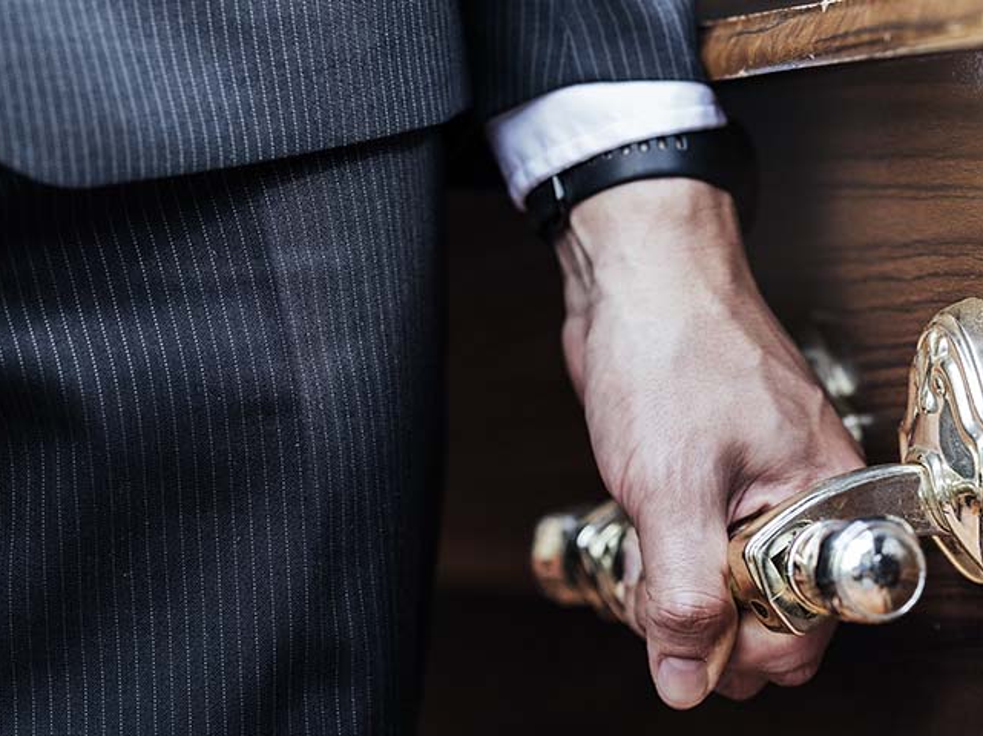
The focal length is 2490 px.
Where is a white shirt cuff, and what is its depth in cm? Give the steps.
Position in the image: (592, 126)
Opposite edges: (494, 151), (712, 94)
Size in pixels = √((712 - 494)² + (151 - 94)²) = 225 px
Physical size ≈ 7.5 cm
Depth = focal length × physical size / size in pixels = 2490 × 7.5 / 225 = 83.0 cm
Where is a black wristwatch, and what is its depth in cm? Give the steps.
Position in the image: (650, 163)
Opposite edges: (528, 197), (753, 151)
Size in pixels = √((753 - 528)² + (197 - 151)²) = 230 px
Physical size ≈ 7.7 cm
Depth = focal length × physical size / size in pixels = 2490 × 7.7 / 230 = 83.4 cm
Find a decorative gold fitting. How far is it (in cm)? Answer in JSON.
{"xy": [868, 506], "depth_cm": 71.2}
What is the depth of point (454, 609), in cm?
109.8
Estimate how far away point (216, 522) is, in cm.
77.1
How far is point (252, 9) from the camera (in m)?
0.735
